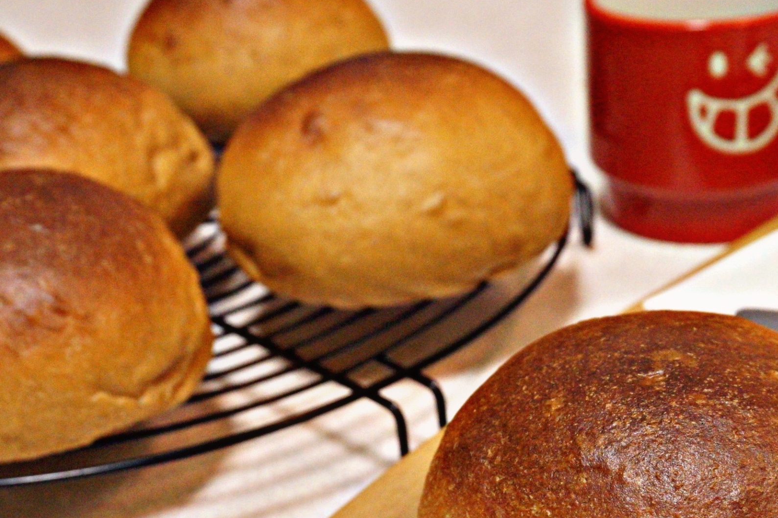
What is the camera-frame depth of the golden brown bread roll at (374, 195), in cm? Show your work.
Edge pixels: (216, 180), (573, 180)
True span across the view ≈ 10.1 cm
Span in the image = 573 - 216 = 357 px
Focal length ≈ 1450 px
Distance from the camera = focal length * true span / span in the image = 1450 * 10.1 / 357 = 41.0 cm
